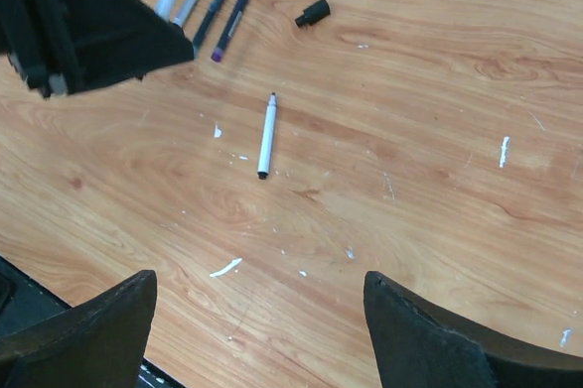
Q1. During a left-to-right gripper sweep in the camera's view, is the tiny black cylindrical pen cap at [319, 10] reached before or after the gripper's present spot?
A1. After

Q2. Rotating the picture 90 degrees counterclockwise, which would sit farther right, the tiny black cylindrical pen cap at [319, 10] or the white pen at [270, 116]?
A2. The white pen

